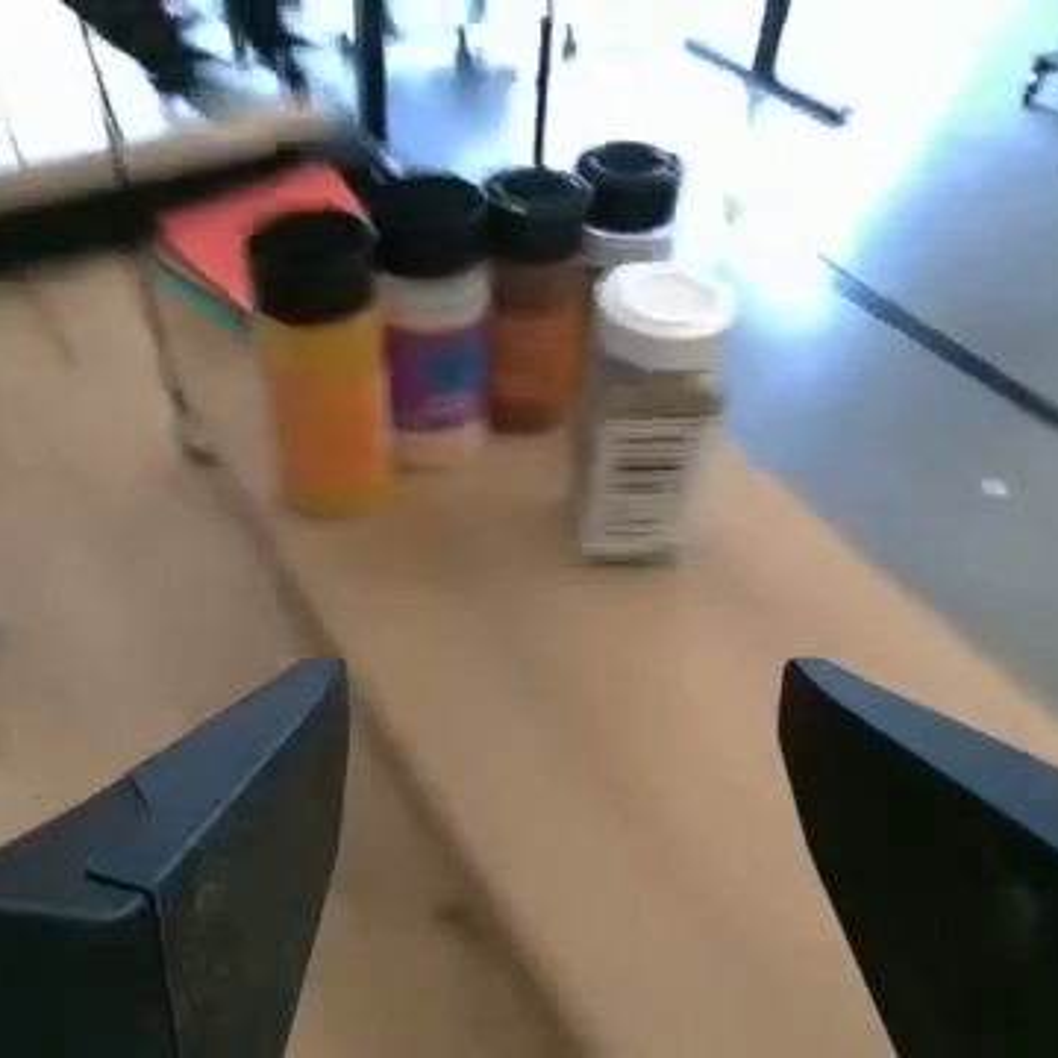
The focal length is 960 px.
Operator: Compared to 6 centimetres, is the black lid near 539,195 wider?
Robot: No
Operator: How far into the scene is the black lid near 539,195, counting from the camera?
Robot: Approx. 0.355 metres
